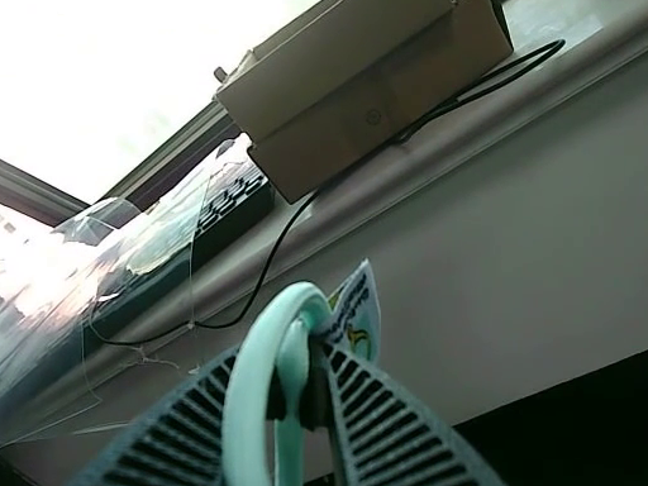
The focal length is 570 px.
Input: Q: distance between the spot at pixel (x=638, y=324) and the cardboard box @ (x=358, y=79)? Answer in cm.
Output: 29.5 centimetres.
Input: distance from camera to the spot at pixel (x=608, y=217)? Answer in cm.
Output: 39.7 centimetres.
Input: Which one is more distant from the lens: the cardboard box @ (x=358, y=79) or the spot at pixel (x=108, y=58)?
Output: The spot at pixel (x=108, y=58).
Input: Which one is more distant from the lens: the spot at pixel (x=66, y=196) or the spot at pixel (x=194, y=282)?
Output: The spot at pixel (x=66, y=196).
Input: How far does the spot at pixel (x=560, y=175) lie from the point of view of this shot? Answer in cm.
Output: 38.1 centimetres.
Input: What is the depth value of the spot at pixel (x=144, y=463)? Answer in cm.
Output: 9.1 centimetres.
